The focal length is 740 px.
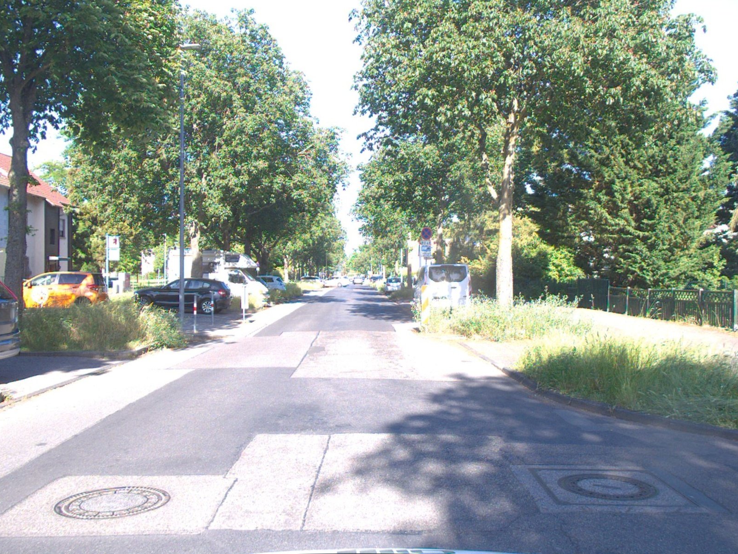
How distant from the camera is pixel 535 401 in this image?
31.7ft

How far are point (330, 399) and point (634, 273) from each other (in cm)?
2220

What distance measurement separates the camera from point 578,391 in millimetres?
9819

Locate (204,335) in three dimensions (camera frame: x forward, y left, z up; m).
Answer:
(19.63, 4.36, -1.48)

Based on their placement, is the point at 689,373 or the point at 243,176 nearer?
the point at 689,373

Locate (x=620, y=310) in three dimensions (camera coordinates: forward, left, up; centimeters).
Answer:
(2714, -910, -113)

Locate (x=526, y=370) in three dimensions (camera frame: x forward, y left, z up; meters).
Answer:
(11.95, -2.52, -1.42)

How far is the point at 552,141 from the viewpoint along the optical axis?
1094 inches

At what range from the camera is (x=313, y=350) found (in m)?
16.2

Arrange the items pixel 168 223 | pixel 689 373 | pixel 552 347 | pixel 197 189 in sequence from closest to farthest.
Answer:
pixel 689 373
pixel 552 347
pixel 197 189
pixel 168 223

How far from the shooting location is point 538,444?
22.9 feet

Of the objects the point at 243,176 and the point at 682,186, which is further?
the point at 243,176

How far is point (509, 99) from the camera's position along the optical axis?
18.6m

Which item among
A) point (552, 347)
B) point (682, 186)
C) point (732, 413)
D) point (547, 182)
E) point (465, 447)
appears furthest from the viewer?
point (547, 182)

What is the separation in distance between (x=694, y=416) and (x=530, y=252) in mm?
38958

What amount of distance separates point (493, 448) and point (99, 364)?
9.35 metres

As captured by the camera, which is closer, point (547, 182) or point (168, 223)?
point (547, 182)

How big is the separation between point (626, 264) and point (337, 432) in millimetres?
21865

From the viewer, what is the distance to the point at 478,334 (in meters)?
19.0

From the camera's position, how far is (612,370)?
980 centimetres

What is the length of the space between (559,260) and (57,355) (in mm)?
35712

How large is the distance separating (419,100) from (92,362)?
337 inches

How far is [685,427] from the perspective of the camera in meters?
8.10
